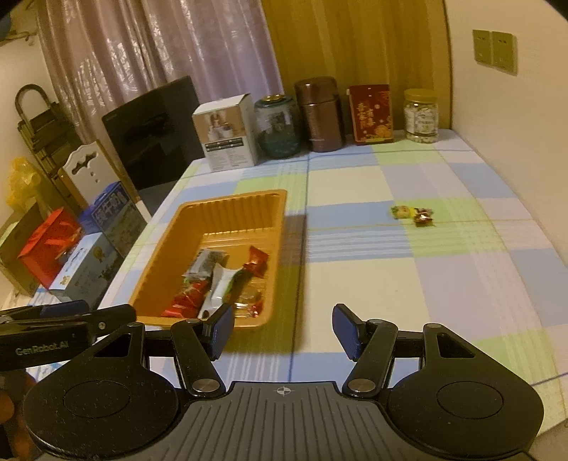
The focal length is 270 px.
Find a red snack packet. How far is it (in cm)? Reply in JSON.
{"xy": [255, 266], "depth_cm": 40.2}
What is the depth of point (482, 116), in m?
0.459
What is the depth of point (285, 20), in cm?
50.8
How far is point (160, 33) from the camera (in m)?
1.106
